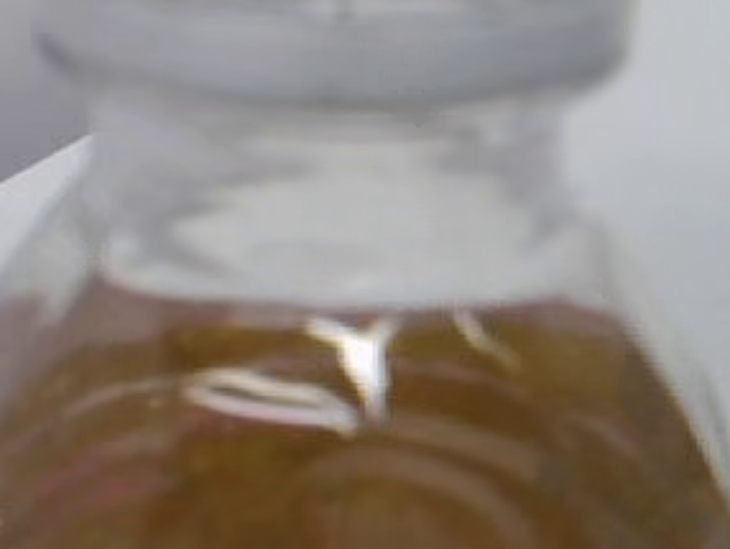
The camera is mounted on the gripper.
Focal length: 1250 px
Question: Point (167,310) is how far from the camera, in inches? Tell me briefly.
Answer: From where the picture was taken, point (167,310) is about 16.8 inches away.

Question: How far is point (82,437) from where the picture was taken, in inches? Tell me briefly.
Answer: Looking through the camera, point (82,437) is about 14.5 inches away.

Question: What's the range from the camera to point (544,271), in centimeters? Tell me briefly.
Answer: The range from the camera to point (544,271) is 42.3 centimeters.

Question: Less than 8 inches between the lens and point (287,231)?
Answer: no

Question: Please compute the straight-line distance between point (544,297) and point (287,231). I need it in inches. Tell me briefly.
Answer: The distance of point (544,297) from point (287,231) is about 4.2 inches.

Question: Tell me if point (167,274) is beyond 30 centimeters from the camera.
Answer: yes

